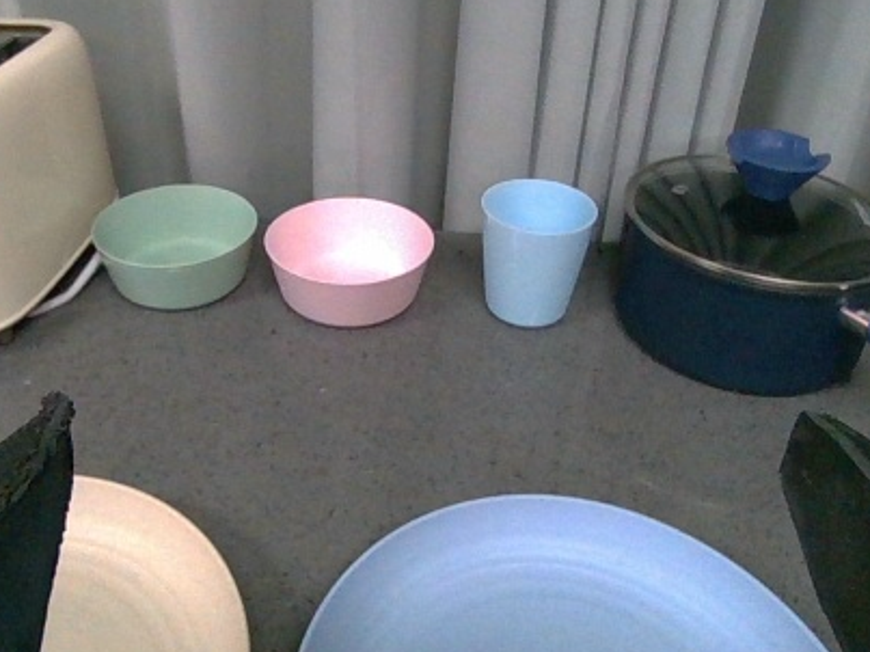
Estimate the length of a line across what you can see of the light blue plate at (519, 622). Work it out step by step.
Actual span ~ 20.8 cm
Opposite edges: (311, 623), (801, 623)
Span in pixels = 801 - 311 = 490 px
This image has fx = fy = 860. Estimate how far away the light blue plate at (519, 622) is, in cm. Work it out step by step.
Depth = focal length * actual span / span in pixels = 860 * 20.8 / 490 = 36.5 cm
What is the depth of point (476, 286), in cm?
62.2
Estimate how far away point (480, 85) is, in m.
0.616
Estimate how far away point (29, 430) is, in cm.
9.1
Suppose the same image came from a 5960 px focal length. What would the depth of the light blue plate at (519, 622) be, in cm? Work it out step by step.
Depth = focal length * actual span / span in pixels = 5960 * 20.8 / 490 = 253.0 cm
